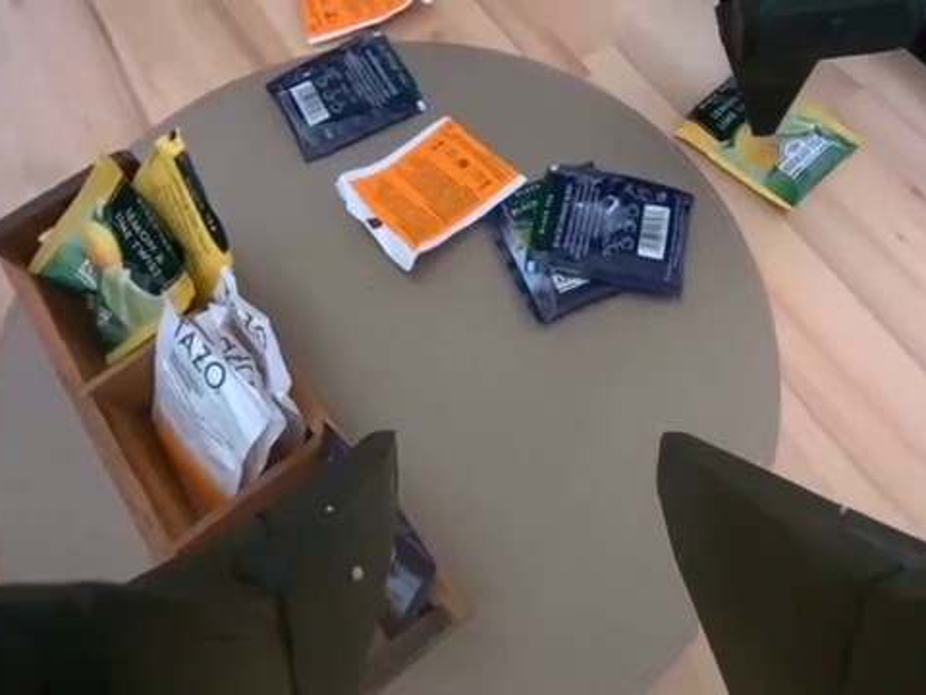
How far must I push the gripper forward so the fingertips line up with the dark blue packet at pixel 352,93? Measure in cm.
About 28.4 cm.
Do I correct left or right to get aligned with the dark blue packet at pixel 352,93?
Easy: left.
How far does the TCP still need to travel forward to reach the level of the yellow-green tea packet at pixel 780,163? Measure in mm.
About 237 mm.
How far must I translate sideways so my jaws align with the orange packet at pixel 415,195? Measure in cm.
Something like 4.3 cm left.
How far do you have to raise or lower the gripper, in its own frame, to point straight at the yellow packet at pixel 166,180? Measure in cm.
It's 3.2 cm up in the gripper's frame.
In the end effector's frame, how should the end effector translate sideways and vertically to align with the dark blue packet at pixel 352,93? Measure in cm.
You'd move 8.1 cm left and 6.8 cm up.
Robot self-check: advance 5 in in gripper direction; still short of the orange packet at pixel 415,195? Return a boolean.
True
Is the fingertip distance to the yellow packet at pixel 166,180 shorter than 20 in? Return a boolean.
True
